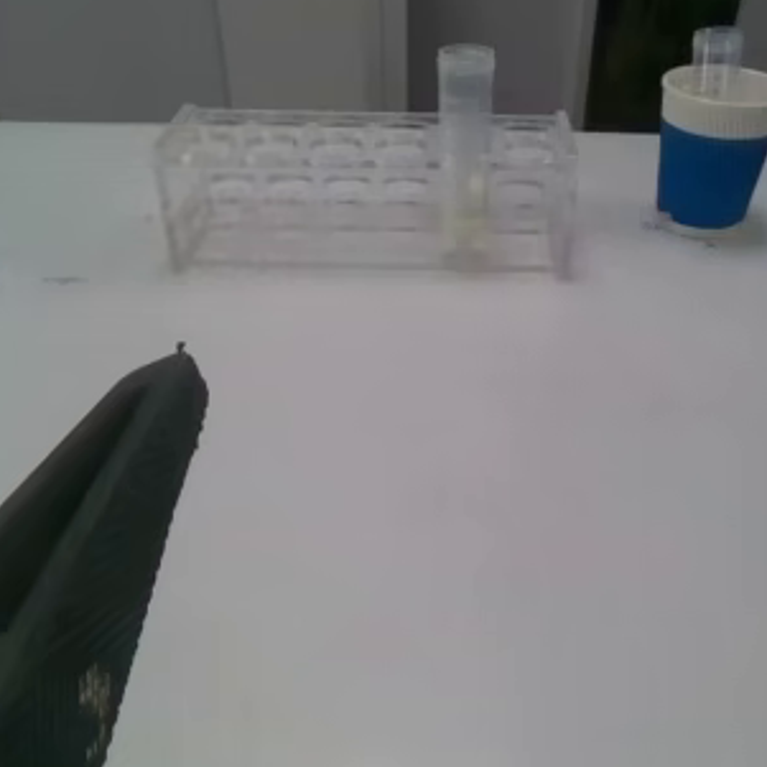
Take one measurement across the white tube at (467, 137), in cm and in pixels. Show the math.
True span ≈ 12.4 cm
Opposite edges: (467, 44), (467, 268)
Apparent span = 268 - 44 = 224 px
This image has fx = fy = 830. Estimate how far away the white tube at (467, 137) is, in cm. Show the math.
Depth = focal length · true span / apparent span = 830 · 12.4 / 224 = 45.9 cm
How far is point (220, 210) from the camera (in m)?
0.515
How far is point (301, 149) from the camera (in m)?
0.508
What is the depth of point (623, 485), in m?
0.358
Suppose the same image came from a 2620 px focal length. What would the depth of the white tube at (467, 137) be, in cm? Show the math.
Depth = focal length · true span / apparent span = 2620 · 12.4 / 224 = 145.0 cm
